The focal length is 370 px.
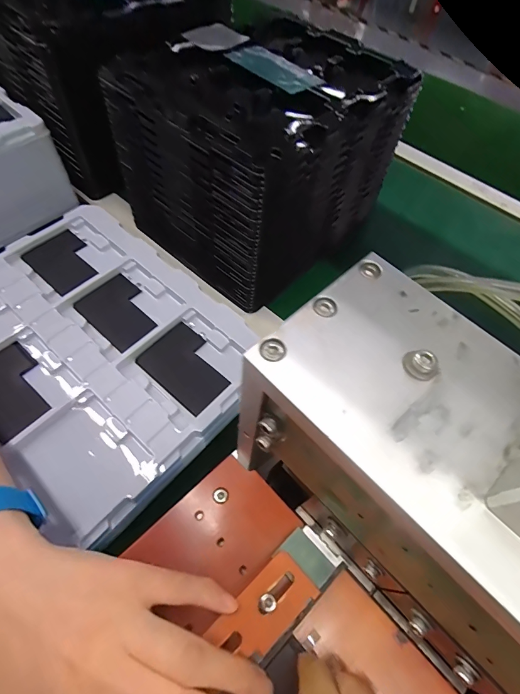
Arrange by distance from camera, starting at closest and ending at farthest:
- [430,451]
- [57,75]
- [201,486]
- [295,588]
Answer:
[430,451], [295,588], [201,486], [57,75]

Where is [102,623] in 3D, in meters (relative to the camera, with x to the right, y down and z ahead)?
(-0.072, 0.127, 0.168)

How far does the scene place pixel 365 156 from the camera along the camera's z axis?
41.8cm

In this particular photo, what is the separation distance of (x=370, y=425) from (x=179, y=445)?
23.3 centimetres

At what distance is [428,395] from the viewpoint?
0.426ft

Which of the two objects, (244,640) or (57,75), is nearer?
(244,640)

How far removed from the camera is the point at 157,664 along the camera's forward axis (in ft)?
0.53

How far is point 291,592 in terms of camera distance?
0.20 metres

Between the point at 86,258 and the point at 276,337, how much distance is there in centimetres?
38.4

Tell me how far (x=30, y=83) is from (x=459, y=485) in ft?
1.90

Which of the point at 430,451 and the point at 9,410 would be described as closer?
the point at 430,451

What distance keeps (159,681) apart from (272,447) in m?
0.11

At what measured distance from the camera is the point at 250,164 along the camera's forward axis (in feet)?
0.97

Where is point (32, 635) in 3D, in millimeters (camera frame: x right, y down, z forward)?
(-104, 131, 167)

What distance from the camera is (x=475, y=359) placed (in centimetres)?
13.9

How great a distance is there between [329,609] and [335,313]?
17.0 centimetres

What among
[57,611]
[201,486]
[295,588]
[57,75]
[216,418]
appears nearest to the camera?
[57,611]

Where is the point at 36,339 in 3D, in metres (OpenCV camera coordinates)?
(-0.224, -0.008, 0.368)

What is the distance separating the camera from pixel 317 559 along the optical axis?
21.1 cm

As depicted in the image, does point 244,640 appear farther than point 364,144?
No

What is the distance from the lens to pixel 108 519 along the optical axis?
0.951ft

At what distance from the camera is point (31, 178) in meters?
0.45
